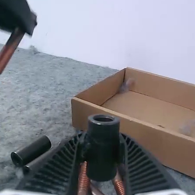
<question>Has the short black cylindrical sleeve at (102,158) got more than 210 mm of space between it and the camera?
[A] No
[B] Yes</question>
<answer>[A]</answer>
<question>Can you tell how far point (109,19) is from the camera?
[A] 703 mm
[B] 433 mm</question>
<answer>[B]</answer>
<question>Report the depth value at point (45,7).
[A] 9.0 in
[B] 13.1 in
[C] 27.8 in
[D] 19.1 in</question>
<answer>[D]</answer>
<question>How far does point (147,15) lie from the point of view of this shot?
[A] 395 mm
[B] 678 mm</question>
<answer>[A]</answer>
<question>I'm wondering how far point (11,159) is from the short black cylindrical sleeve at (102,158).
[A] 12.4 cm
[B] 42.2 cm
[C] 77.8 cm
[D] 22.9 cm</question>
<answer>[A]</answer>
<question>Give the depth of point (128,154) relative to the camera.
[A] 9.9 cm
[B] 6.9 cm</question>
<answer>[A]</answer>
